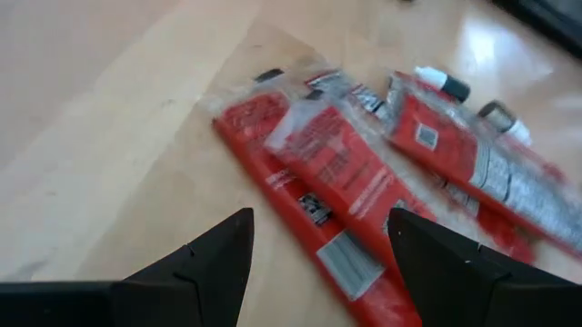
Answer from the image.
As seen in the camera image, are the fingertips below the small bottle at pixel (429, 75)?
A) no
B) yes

B)

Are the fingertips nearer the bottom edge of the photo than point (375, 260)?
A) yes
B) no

B)

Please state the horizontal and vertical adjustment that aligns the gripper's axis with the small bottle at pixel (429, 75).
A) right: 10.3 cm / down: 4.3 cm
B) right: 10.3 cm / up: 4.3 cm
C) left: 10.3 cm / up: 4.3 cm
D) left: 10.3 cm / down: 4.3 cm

B)

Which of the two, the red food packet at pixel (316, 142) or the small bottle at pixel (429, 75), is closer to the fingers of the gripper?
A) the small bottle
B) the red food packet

B)

